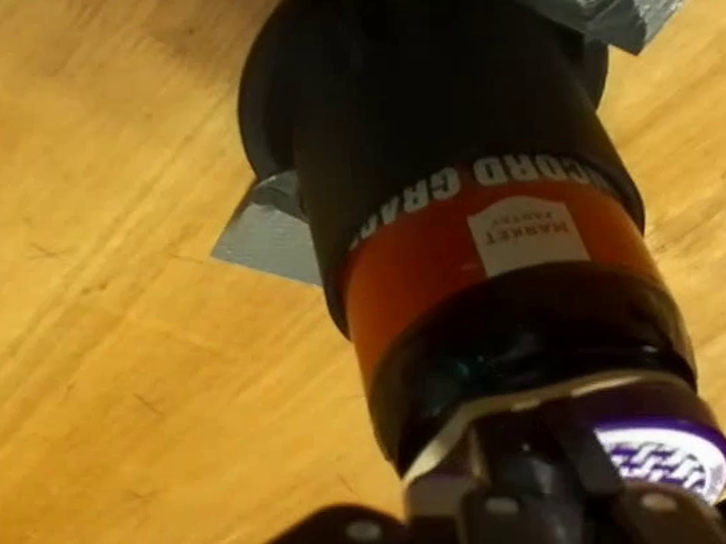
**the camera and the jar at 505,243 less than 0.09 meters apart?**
No

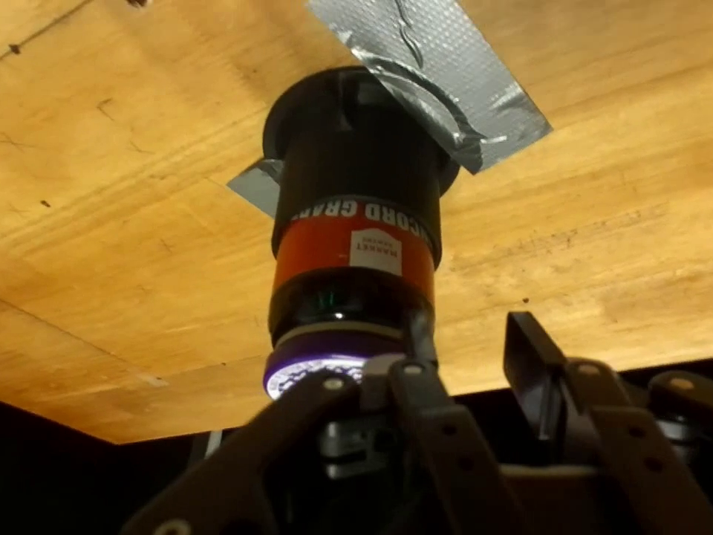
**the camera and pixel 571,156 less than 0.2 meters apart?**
No

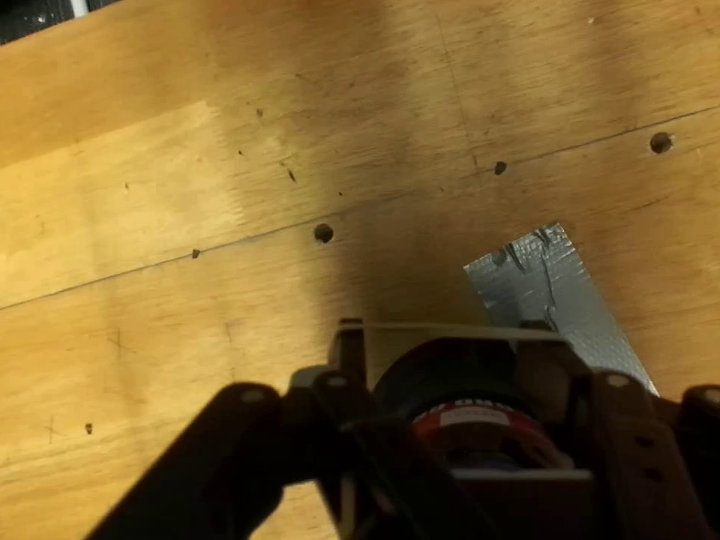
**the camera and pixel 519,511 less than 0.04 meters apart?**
No

